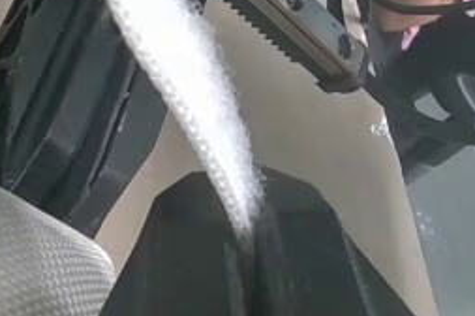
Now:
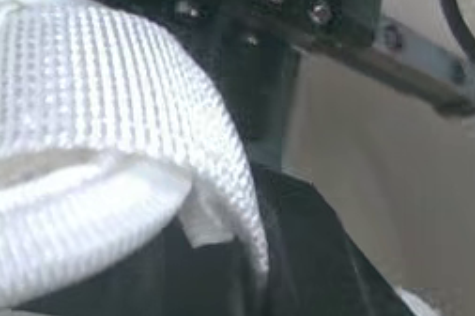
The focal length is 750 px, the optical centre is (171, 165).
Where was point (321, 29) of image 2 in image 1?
out of view
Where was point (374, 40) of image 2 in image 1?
out of view
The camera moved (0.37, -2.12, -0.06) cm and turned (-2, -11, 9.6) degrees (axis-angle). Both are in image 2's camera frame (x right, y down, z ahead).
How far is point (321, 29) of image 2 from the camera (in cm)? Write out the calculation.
Same point in image 1: out of view, so can't triangulate
Depth by eye ≈ 12.9 cm
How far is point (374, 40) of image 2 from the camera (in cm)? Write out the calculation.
Same point in image 1: out of view, so can't triangulate
Depth by eye ≈ 13.7 cm
